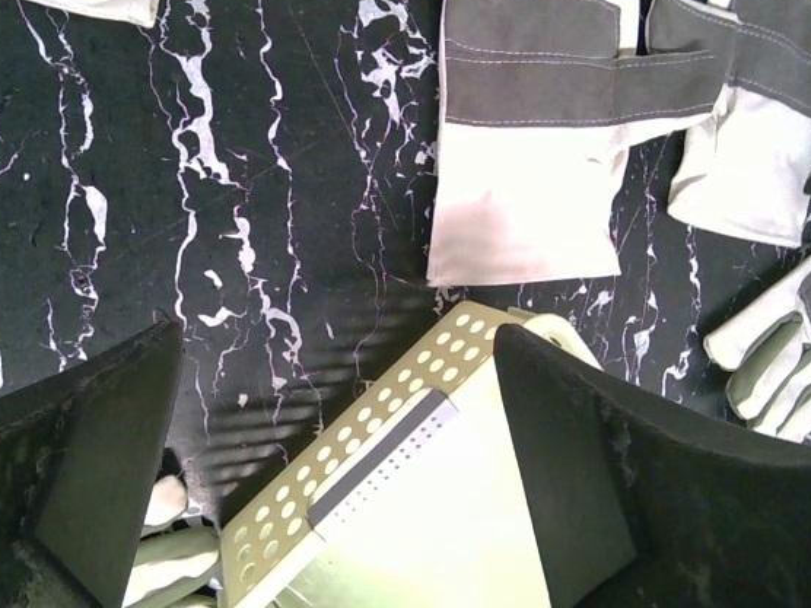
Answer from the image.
Counting objects from the left edge of the photo, would the grey strip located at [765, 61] be counted before the glove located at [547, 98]? -> no
A tray lid slides in from the camera's right side. Which is hidden first: the grey strip or the glove? -> the grey strip
